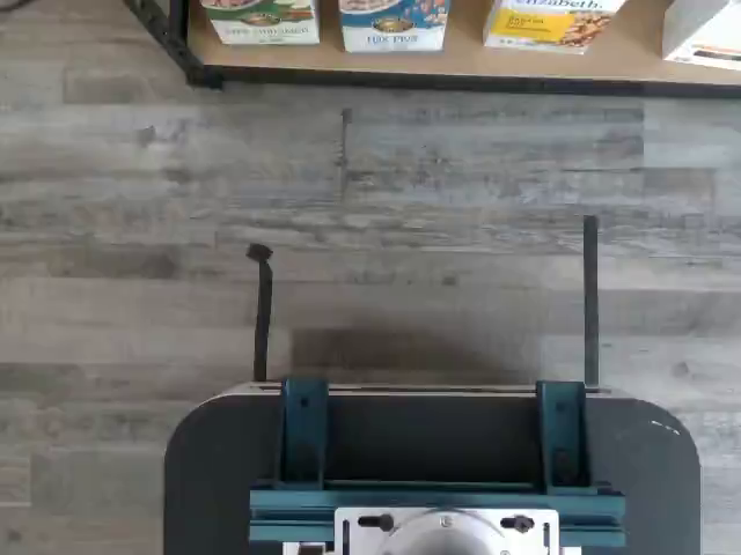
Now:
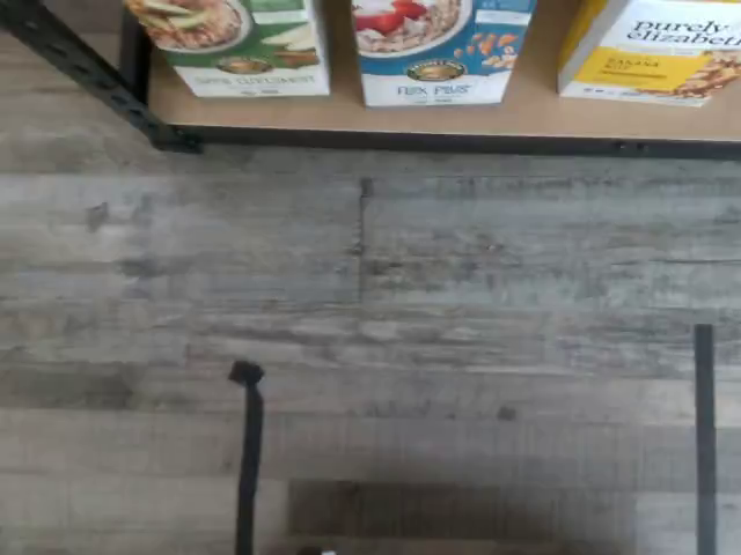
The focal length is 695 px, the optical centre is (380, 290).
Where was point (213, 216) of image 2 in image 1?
[233, 137]
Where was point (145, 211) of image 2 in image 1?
[182, 132]
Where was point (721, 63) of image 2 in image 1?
[583, 20]
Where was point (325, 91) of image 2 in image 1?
[317, 40]
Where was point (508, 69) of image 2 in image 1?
[443, 24]
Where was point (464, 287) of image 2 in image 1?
[419, 189]
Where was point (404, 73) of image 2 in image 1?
[371, 26]
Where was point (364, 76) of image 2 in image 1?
[343, 28]
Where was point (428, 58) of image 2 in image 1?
[388, 14]
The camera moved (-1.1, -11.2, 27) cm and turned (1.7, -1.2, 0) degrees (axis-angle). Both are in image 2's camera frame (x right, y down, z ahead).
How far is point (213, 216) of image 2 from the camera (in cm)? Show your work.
In image 1: (233, 137)
Lens distortion: small
Without the rotation = (233, 137) rotated by (-1.7, 1.2, 0) degrees = (249, 159)
Parallax in y = 159 − 216 = -57 px
Pixels from centre = 159 − 290 = -131 px
Depth = (focal length × move down − pixels from centre × move ahead) ÷ parallax = (695 × (-11.2) − (-131) × 27) ÷ (-57) = (-7784 − (-3537)) ÷ (-57) = -4247 ÷ (-57) = 74.5 cm
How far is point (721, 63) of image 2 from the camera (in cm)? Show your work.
In image 1: (583, 20)
Lens distortion: small
Without the rotation = (583, 20) rotated by (-1.7, 1.2, 0) degrees = (597, 42)
Parallax in x = 597 − 721 = -124 px
Pixels from centre = 597 − 380 = 217 px
Depth = (focal length × move right − pixels from centre × move ahead) ÷ parallax = (695 × (-1.1) − 217 × 27) ÷ (-124) = (-764.5 − 5859) ÷ (-124) = -6623.5 ÷ (-124) = 53.4 cm
